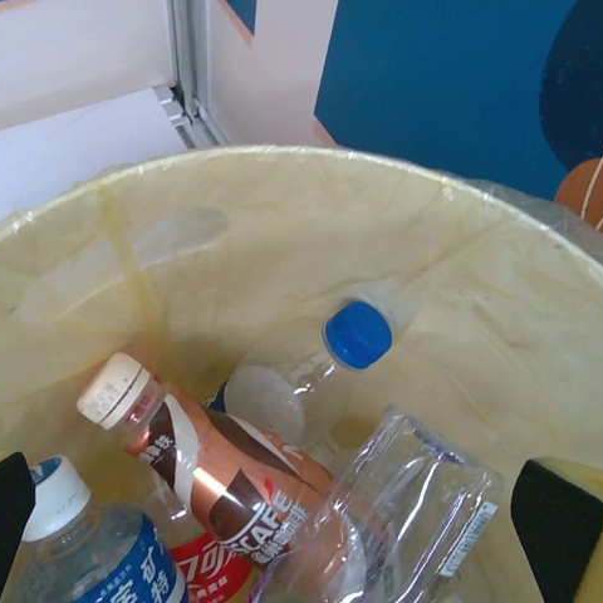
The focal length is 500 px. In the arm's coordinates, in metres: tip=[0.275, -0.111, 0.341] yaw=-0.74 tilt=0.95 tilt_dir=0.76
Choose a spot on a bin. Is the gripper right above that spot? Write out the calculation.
Bin: at (534, 348)
Where the gripper would land: (241, 523)
Error right in the picture ≈ 0.112 m
Error up in the picture ≈ 0.061 m
Picture right, in the arm's axes = (cos(yaw), sin(yaw)) = (cos(-0.74), sin(-0.74)) = (0.738, -0.674)
Picture up, in the arm's axes = (-sin(yaw), cos(yaw)) = (0.674, 0.738)
Move = error right * picture right + error up * picture up = 0.112 * (0.738, -0.674) + 0.061 * (0.674, 0.738) = (0.124, -0.030) m
New position = tip + move = (0.275, -0.111) + (0.124, -0.030) = (0.399, -0.141) m
Distance to move = sqrt(0.124^2 + (-0.030)^2) = 0.128 m
Lined up (within 0.02 m)? 0.128 >= 0.02, so no
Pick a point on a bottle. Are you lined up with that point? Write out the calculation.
Bottle: at (96, 553)
Where the gripper would land: (241, 523)
Error right in the picture ≈ -0.060 m
Error up in the picture ≈ -0.013 m
Picture right, in the arm's axes = (cos(yaw), sin(yaw)) = (cos(-0.74), sin(-0.74)) = (0.738, -0.674)
Picture up, in the arm's axes = (-sin(yaw), cos(yaw)) = (0.674, 0.738)
Move = error right * picture right + error up * picture up = -0.060 * (0.738, -0.674) + (-0.013) * (0.674, 0.738) = (-0.053, 0.031) m
New position = tip + move = (0.275, -0.111) + (-0.053, 0.031) = (0.222, -0.080) m
Distance to move = sqrt((-0.053)^2 + 0.031^2) = 0.061 m
Lined up (within 0.02 m)? 0.061 >= 0.02, so no
